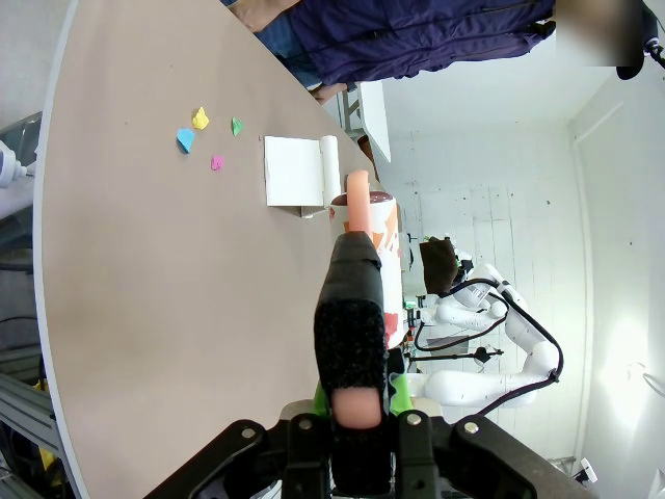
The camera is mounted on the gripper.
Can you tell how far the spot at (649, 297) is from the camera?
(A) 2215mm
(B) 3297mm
(A) 2215mm
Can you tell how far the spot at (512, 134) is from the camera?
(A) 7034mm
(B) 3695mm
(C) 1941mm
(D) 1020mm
(B) 3695mm
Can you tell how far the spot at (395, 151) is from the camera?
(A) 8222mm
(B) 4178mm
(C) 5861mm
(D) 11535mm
(B) 4178mm
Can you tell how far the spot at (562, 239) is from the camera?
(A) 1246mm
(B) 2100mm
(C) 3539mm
(C) 3539mm
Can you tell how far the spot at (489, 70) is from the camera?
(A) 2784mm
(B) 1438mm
(A) 2784mm
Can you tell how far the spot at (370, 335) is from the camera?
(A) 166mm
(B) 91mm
(B) 91mm
